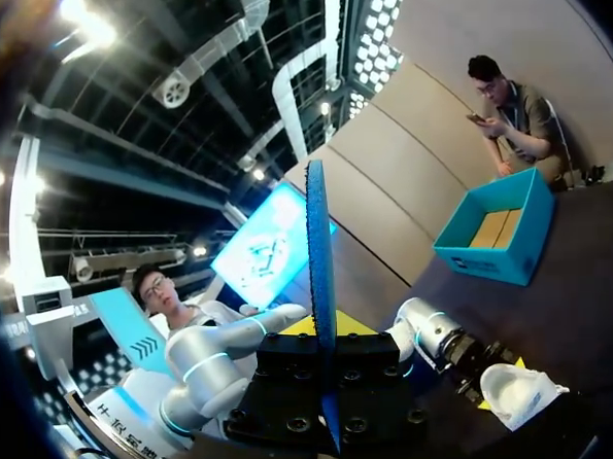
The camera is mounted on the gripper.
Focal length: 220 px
> From the camera, how far is the spot at pixel (380, 102)?
A. 0.99 m B. 2.15 m C. 0.21 m D. 0.46 m
B.
> depth from camera for the spot at pixel (292, 128)
A. 4.20 m B. 2.92 m C. 6.04 m
C.
> Distance of the spot at pixel (458, 136) from the lens?
A. 1.93 m B. 1.02 m
A.
> Okay, the spot at pixel (393, 98) versus the spot at pixel (281, 78): which one's closer to the camera?
A. the spot at pixel (281, 78) B. the spot at pixel (393, 98)
B.
> Depth reading at the spot at pixel (346, 263)?
A. 1.36 m B. 2.01 m
B.
